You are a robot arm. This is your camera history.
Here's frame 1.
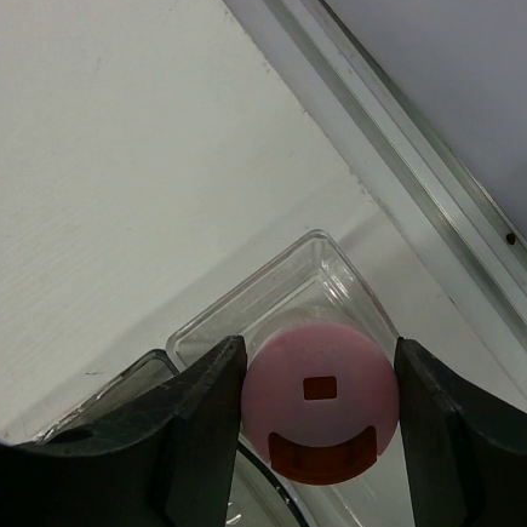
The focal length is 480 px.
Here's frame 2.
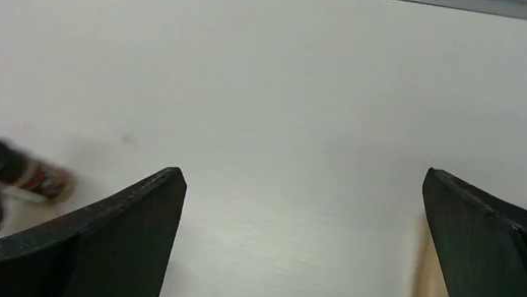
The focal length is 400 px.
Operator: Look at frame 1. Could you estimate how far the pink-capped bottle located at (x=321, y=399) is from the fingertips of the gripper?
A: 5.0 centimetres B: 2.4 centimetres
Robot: B
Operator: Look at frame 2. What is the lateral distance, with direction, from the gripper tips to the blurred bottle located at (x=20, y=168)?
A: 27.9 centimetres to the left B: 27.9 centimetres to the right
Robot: A
